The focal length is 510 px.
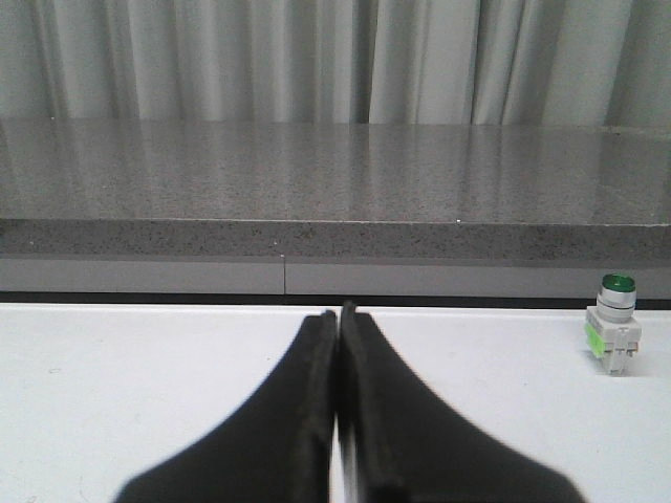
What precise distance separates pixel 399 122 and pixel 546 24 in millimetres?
349

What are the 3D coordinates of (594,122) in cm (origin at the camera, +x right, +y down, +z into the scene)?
(56.1, -23.0, 112.5)

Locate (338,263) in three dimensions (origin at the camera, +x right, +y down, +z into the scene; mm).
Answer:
(2, 37, 534)

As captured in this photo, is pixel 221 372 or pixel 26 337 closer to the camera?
pixel 221 372

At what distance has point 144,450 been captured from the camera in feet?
1.180

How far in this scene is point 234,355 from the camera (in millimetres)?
464

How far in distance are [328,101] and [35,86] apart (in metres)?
0.644

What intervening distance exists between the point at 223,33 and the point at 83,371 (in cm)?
81.8

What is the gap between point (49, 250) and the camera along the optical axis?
533mm

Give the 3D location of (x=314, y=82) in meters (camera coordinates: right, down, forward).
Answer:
(-0.049, -0.320, 1.128)

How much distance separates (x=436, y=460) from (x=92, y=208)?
1.840ft

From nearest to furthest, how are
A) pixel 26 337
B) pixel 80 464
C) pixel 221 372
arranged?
pixel 80 464, pixel 221 372, pixel 26 337

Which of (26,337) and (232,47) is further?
(232,47)

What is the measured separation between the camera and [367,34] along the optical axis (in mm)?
1074

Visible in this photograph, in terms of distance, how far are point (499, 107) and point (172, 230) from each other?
31.92 inches

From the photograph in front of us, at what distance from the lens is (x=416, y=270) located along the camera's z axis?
0.539 m

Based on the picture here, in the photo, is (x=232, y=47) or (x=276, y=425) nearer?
(x=276, y=425)

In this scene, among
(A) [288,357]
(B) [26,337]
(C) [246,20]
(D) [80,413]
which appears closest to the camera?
(A) [288,357]

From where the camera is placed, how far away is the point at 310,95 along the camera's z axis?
113.7 centimetres

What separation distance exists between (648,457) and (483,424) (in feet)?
0.357

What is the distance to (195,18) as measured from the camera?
3.474ft

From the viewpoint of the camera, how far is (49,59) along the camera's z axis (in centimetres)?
111.6

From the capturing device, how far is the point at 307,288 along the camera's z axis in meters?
0.553
